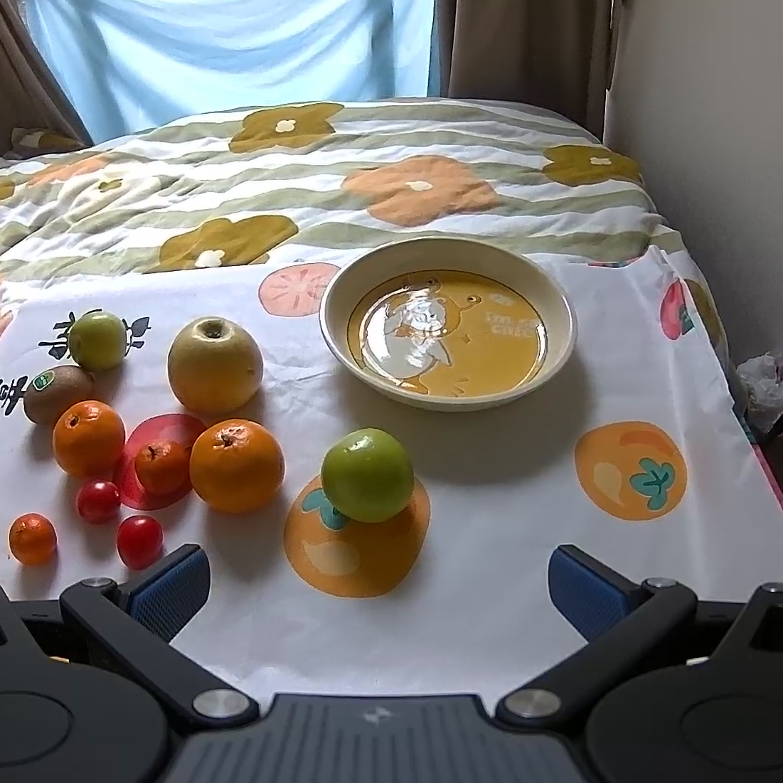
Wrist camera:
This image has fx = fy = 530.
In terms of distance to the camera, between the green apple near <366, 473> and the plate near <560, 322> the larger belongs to the plate.
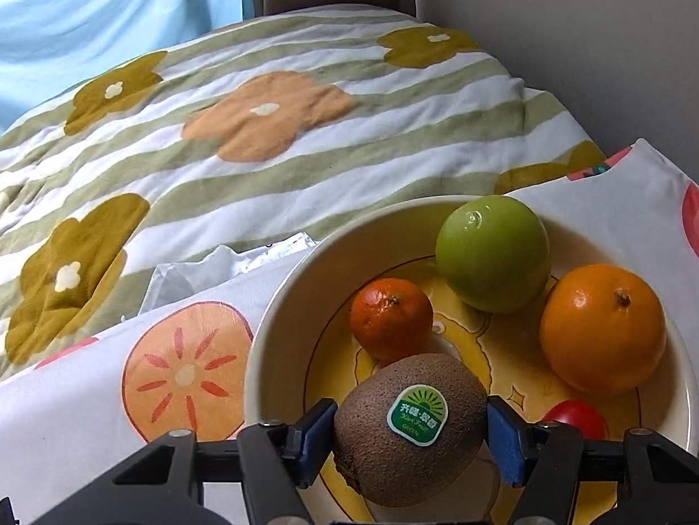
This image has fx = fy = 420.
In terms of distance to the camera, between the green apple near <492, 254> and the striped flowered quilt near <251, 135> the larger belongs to the striped flowered quilt.
